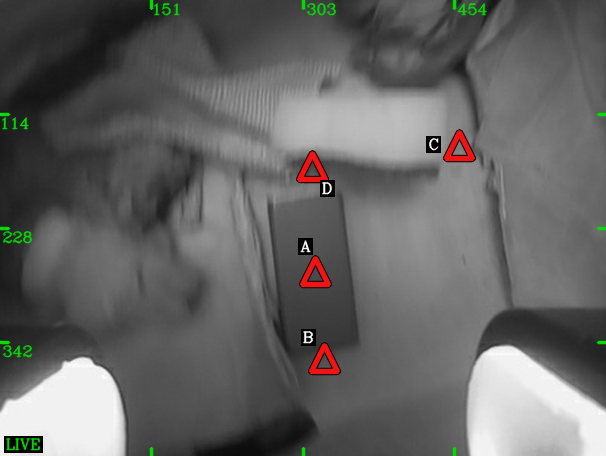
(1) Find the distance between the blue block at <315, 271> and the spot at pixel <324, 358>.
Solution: ~42 mm
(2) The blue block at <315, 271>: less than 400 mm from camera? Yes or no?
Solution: yes
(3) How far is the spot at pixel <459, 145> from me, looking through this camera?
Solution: ~208 mm
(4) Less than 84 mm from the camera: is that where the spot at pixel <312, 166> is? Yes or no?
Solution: no
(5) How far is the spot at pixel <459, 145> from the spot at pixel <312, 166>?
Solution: ~66 mm
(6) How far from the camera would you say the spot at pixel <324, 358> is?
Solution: ~210 mm
